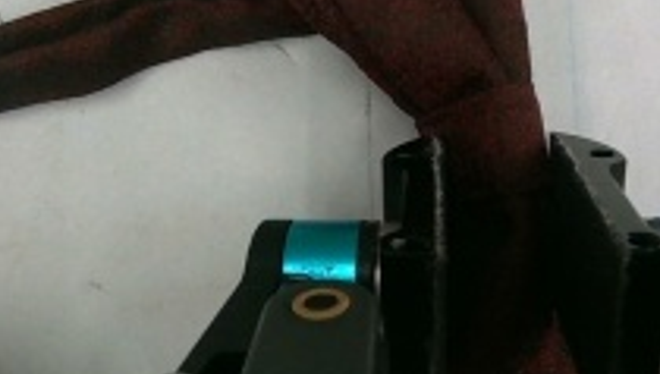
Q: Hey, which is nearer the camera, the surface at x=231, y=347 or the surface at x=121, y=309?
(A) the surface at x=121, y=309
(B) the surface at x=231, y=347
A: (B)
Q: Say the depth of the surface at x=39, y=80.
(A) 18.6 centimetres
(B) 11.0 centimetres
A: (B)
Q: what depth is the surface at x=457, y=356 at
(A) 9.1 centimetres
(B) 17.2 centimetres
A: (A)
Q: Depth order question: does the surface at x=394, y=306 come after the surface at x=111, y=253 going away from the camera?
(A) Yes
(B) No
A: (B)
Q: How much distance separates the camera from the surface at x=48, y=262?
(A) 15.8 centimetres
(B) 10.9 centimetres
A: (B)
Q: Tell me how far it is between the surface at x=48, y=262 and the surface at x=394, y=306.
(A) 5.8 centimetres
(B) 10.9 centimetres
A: (A)
